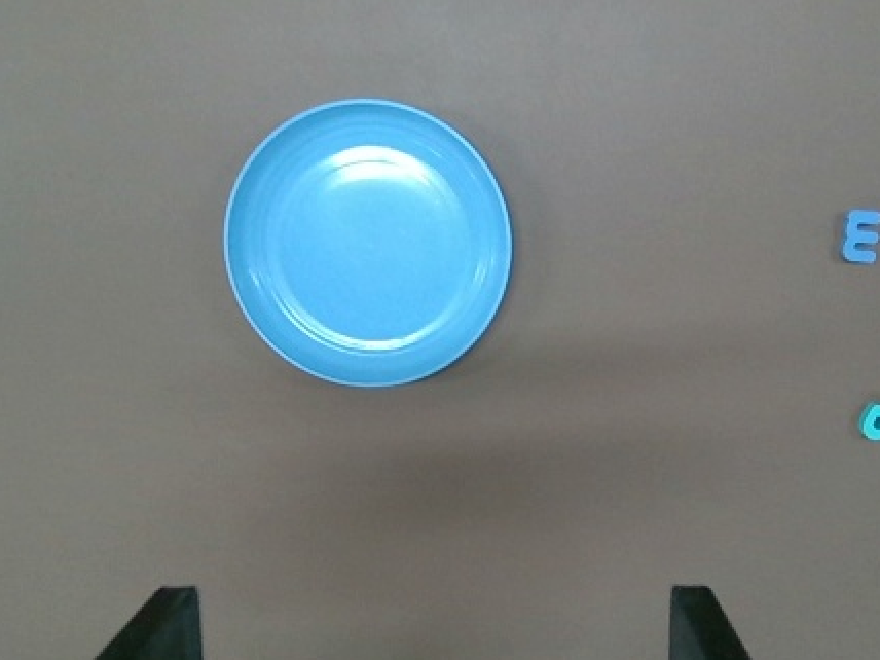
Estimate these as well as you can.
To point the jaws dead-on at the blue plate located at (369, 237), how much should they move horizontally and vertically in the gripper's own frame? Left by 74 mm and up by 73 mm.
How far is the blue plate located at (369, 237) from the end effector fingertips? 420 mm.
